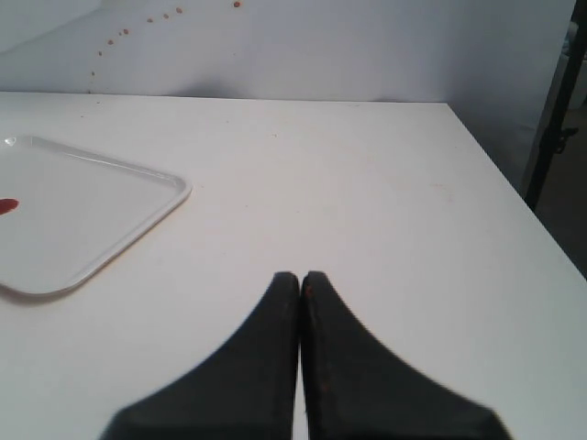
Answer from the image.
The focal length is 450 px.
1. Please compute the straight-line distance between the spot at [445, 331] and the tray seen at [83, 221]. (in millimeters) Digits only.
336
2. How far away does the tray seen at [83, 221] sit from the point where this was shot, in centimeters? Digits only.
43.3
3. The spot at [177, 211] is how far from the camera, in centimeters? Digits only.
45.5
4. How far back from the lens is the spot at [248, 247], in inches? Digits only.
16.2
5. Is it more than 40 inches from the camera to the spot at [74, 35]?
no
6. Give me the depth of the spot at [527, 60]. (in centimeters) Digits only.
66.6
